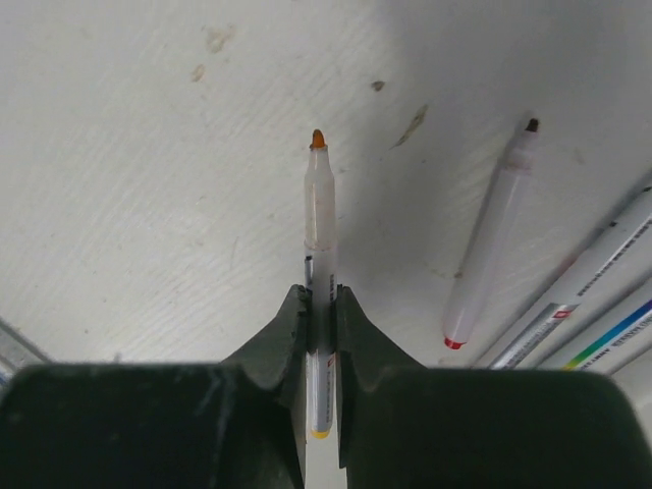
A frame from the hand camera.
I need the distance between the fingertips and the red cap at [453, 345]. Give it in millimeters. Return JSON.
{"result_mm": 54}
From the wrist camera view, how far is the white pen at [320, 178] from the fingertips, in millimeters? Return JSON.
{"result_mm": 52}
